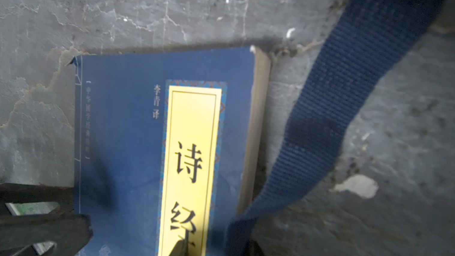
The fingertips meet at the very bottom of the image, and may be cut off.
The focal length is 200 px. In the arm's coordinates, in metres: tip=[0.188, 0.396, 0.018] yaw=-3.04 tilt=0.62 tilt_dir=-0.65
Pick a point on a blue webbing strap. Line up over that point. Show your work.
Blue webbing strap: pixel (331, 95)
Going straight down, the gripper lands at: (216, 250)
Offset right in the picture ≈ 0.046 m
Offset up in the picture ≈ 0.065 m
Picture right, in the arm's axes = (cos(yaw), sin(yaw)) = (cos(-3.04), sin(-3.04)) = (-0.995, -0.101)
Picture up, in the arm's axes = (-sin(yaw), cos(yaw)) = (0.101, -0.995)
Move = offset right × picture right + offset up × picture up = 0.046 × (-0.995, -0.101) + 0.065 × (0.101, -0.995) = (-0.039, -0.069) m
Target = tip + move = (0.188, 0.396) + (-0.039, -0.069) = (0.149, 0.327) m
Distance to move = √((-0.039)² + (-0.069)²) = 0.079 m
Lined up before moving (within 0.02 m)? 0.079 ≥ 0.02, so no
